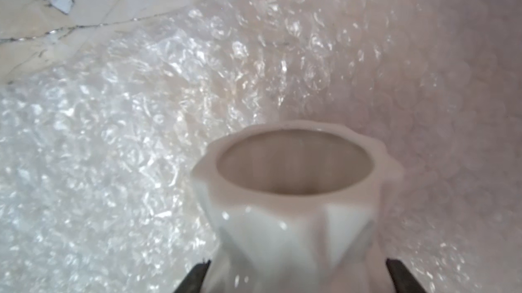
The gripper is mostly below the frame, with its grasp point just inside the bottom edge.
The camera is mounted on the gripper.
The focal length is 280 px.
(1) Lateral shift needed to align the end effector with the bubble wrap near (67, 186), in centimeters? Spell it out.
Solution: left nine centimetres
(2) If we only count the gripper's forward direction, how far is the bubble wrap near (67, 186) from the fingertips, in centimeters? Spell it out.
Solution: three centimetres
